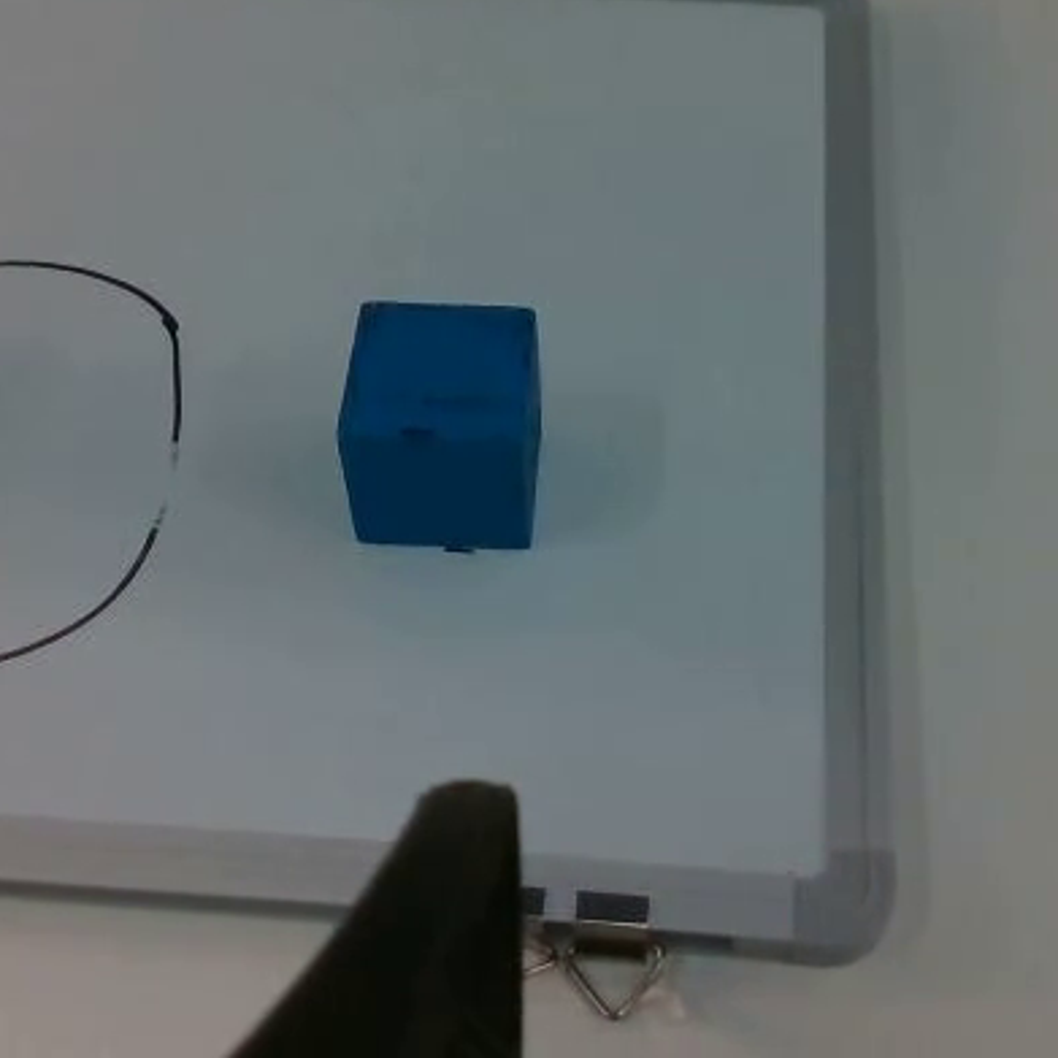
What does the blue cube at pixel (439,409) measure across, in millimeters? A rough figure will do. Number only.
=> 53
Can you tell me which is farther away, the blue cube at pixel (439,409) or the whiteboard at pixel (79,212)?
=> whiteboard
